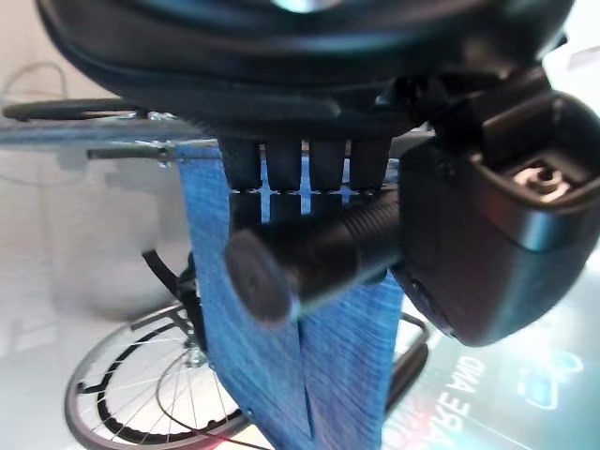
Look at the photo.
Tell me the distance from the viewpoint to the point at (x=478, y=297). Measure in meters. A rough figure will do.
0.07 meters
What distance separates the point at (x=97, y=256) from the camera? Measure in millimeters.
687 millimeters
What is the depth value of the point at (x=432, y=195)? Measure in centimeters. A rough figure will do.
7 centimeters
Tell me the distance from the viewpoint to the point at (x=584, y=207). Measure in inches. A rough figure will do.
2 inches
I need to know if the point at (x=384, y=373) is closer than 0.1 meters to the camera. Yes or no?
No
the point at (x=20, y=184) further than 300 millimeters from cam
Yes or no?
Yes
